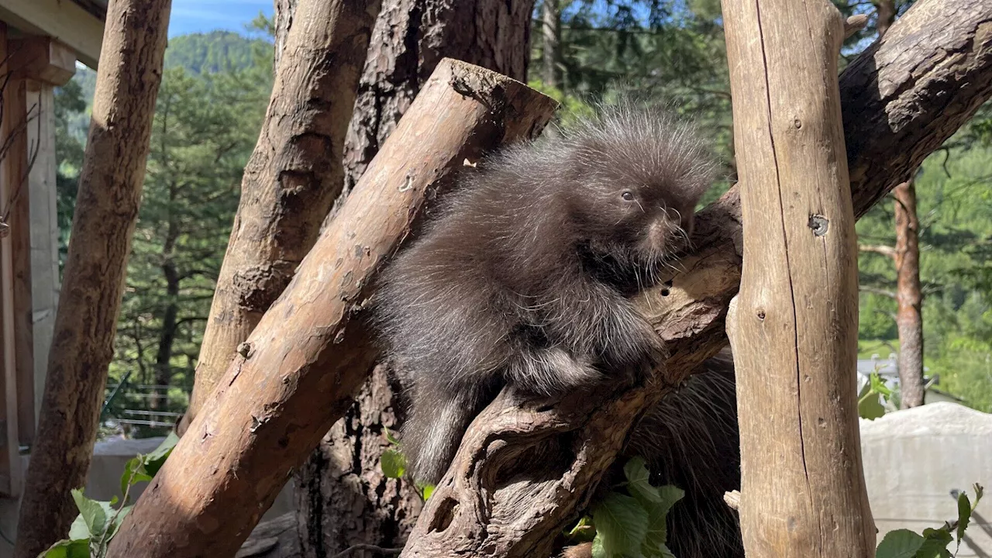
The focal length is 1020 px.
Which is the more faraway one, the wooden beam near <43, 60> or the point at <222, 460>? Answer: I'd go with the wooden beam near <43, 60>.
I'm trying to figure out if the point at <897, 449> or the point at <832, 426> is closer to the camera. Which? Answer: The point at <832, 426> is in front.
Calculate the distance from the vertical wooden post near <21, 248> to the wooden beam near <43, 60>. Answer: Roughly 71 cm.
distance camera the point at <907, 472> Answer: Around 431 cm.
